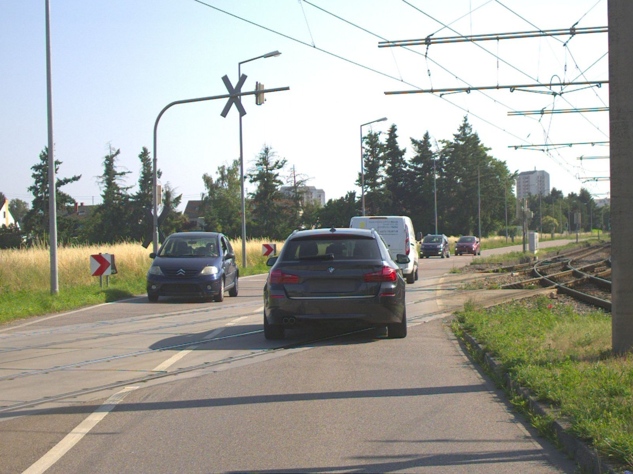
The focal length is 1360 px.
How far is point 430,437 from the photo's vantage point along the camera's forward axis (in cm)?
953

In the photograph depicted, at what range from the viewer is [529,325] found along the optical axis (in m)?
17.0

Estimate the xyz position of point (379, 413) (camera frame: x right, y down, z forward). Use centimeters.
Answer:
(49, 138, 1068)

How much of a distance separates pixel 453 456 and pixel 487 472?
492 millimetres

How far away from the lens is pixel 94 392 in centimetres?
1181

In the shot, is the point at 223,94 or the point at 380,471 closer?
the point at 380,471

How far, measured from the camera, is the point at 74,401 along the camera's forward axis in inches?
443

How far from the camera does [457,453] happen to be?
8924 mm

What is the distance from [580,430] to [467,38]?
33523 mm

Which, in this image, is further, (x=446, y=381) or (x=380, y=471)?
(x=446, y=381)

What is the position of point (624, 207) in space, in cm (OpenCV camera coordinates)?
(296, -28, 1305)

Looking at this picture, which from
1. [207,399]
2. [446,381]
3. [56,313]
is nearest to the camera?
[207,399]

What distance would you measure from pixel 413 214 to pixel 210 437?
29.1 metres

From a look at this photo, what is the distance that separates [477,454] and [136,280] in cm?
2870

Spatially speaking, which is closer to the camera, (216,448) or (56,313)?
(216,448)

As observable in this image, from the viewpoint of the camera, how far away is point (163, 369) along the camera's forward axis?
14.0m

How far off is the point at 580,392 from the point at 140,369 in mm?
5253

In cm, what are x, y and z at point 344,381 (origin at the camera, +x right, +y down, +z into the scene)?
(27, 135, 1274)

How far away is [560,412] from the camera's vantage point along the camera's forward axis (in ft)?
32.4

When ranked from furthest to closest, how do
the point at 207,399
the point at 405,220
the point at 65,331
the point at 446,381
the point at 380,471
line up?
the point at 405,220, the point at 65,331, the point at 446,381, the point at 207,399, the point at 380,471

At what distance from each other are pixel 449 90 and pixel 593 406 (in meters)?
32.1

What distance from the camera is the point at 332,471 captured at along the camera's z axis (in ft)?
26.7

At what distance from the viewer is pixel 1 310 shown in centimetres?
2257
